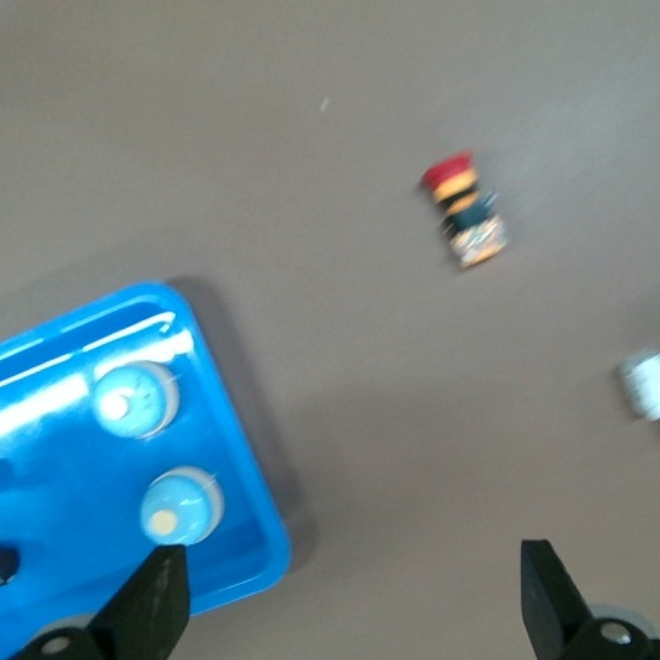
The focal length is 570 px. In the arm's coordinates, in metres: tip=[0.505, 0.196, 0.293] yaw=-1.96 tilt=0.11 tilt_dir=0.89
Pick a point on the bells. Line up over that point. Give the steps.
Bells: at (136, 398)
Spot straight below the gripper: (412, 388)
Offset right in the picture ~ -0.209 m
Offset up in the picture ~ -0.001 m
Picture right, in the arm's axes = (cos(yaw), sin(yaw)) = (cos(-1.96), sin(-1.96)) = (-0.379, -0.925)
Picture up, in the arm's axes = (-sin(yaw), cos(yaw)) = (0.925, -0.379)
Move = offset right * picture right + offset up * picture up = -0.209 * (-0.379, -0.925) + (-0.001) * (0.925, -0.379) = (0.078, 0.194) m
Target = tip + move = (0.505, 0.196) + (0.078, 0.194) = (0.583, 0.390) m
Distance to move = sqrt(0.078**2 + 0.194**2) = 0.209 m
Lined up to begin with (within 0.02 m)? 0.209 >= 0.02, so no
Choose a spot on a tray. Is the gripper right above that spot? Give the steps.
Tray: at (234, 433)
Spot straight below the gripper: (412, 388)
Offset right in the picture ~ -0.136 m
Offset up in the picture ~ -0.030 m
Picture right, in the arm's axes = (cos(yaw), sin(yaw)) = (cos(-1.96), sin(-1.96)) = (-0.379, -0.925)
Picture up, in the arm's axes = (-sin(yaw), cos(yaw)) = (0.925, -0.379)
Move = offset right * picture right + offset up * picture up = -0.136 * (-0.379, -0.925) + (-0.030) * (0.925, -0.379) = (0.024, 0.137) m
Target = tip + move = (0.505, 0.196) + (0.024, 0.137) = (0.529, 0.333) m
Distance to move = sqrt(0.024**2 + 0.137**2) = 0.139 m
Lined up (within 0.02 m)? 0.139 >= 0.02, so no
